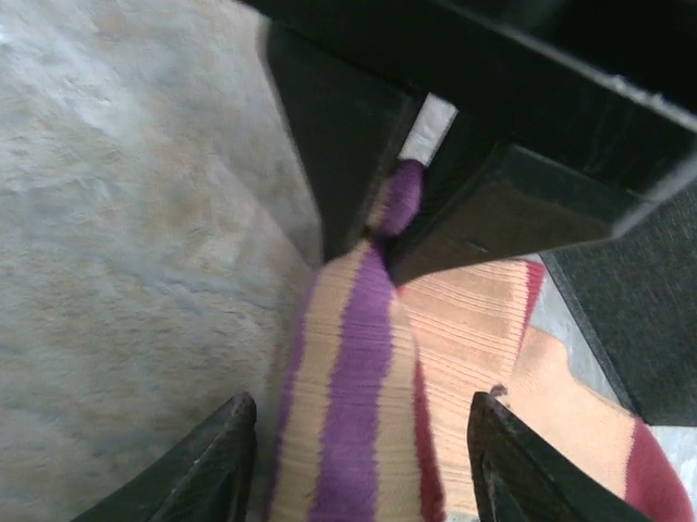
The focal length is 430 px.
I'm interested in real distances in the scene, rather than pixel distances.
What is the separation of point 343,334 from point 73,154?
0.230ft

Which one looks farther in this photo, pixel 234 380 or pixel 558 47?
pixel 234 380

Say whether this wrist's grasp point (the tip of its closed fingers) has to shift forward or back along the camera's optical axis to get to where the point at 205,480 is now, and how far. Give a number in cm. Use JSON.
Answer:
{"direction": "back", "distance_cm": 2.8}

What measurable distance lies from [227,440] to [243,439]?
0.011 meters

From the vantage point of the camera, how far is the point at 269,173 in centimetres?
12.6

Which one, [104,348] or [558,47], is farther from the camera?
[104,348]

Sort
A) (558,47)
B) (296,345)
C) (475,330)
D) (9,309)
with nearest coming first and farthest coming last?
(558,47), (9,309), (296,345), (475,330)

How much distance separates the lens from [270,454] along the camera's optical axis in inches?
4.04

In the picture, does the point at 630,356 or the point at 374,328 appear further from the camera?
the point at 630,356

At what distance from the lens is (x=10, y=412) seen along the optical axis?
0.072m

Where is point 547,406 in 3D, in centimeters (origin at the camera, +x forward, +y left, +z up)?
(18.0, -8.3, -6.2)

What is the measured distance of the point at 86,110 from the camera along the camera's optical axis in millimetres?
95

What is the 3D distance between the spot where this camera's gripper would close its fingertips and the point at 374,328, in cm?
2.0

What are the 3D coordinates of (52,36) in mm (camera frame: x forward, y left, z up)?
(95, 67, 51)

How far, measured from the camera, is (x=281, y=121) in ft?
0.446

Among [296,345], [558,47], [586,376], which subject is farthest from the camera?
[586,376]

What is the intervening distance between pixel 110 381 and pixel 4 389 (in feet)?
0.054

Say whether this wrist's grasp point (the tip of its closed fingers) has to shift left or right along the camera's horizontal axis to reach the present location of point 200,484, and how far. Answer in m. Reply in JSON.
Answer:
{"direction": "left", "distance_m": 0.025}

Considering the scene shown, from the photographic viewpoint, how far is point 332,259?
10.3 centimetres

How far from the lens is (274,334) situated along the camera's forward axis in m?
0.113

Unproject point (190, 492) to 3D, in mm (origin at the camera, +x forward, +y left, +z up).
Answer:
(61, 23, -33)

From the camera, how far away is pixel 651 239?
0.697ft

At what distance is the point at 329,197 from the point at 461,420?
95 mm

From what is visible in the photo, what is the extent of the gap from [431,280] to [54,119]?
0.109 meters

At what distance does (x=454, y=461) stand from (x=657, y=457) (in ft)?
0.510

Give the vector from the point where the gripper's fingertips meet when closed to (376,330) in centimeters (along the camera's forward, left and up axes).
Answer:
(0.1, -0.3, 1.9)

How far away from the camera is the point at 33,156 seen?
0.280ft
